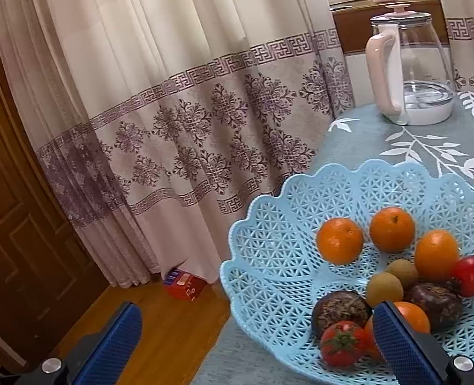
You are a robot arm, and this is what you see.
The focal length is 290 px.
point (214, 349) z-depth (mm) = 206
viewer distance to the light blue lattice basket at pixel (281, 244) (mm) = 235
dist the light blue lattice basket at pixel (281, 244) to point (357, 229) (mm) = 64
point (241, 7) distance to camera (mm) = 601
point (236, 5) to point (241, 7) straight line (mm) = 16
